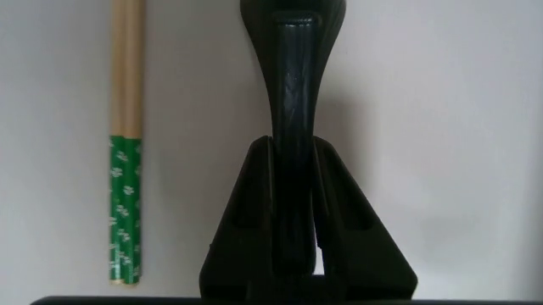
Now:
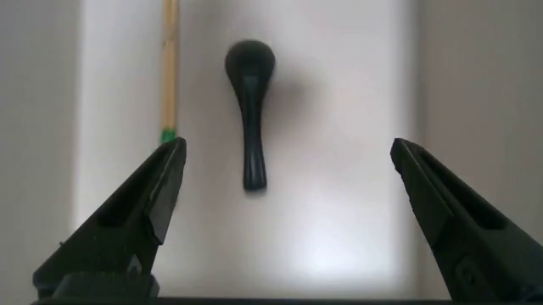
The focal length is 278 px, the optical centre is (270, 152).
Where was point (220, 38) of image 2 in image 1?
out of view
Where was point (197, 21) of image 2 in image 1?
out of view
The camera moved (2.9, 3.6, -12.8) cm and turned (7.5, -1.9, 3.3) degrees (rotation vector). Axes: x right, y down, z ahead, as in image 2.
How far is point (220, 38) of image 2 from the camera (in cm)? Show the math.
In image 1: out of view, so can't triangulate
Estimated depth ≈ 23.5 cm
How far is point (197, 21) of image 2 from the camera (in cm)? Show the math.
In image 1: out of view, so can't triangulate
Estimated depth ≈ 23.4 cm
